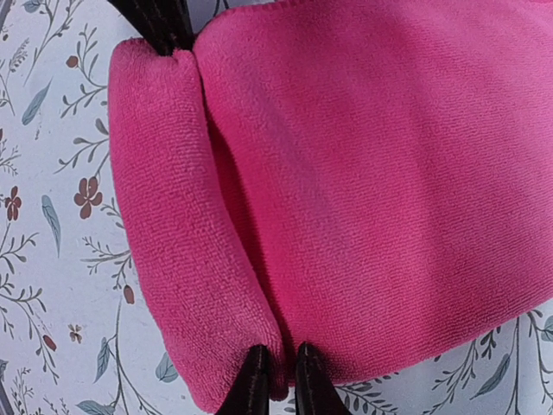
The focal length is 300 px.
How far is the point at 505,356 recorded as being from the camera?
0.099 m

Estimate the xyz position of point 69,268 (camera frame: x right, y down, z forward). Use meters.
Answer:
(-0.100, 0.030, 0.115)

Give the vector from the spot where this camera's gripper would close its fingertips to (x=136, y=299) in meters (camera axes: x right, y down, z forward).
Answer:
(-0.062, -0.012, 0.019)

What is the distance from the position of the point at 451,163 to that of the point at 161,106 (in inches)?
3.97

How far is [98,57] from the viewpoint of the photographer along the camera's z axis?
0.389 feet

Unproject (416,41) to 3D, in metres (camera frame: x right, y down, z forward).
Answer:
(0.053, -0.063, 0.092)

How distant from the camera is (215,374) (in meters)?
0.084

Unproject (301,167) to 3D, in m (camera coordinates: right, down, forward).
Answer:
(0.007, -0.012, 0.092)

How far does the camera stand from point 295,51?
9.6 cm

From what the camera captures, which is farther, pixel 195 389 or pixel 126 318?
pixel 126 318

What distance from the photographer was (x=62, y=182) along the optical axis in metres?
0.117

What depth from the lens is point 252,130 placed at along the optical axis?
0.302ft

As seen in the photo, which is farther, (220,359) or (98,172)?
(98,172)

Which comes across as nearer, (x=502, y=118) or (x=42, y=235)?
(x=502, y=118)

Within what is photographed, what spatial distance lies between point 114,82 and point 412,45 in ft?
0.373

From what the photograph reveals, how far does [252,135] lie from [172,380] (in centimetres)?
10.9

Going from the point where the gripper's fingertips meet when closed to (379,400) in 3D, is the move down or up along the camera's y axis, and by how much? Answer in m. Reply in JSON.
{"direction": "down", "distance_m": 0.032}

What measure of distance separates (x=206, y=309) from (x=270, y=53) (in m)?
0.089

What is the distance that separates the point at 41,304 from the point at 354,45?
0.629 ft

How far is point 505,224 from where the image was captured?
0.283ft

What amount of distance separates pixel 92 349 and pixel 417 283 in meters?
0.147

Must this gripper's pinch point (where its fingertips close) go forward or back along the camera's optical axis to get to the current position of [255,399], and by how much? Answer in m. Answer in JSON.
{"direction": "back", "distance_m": 0.032}

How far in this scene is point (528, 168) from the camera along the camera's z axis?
0.285ft

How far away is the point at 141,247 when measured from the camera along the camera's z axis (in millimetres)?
87

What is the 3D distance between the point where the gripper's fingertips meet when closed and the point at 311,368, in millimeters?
22
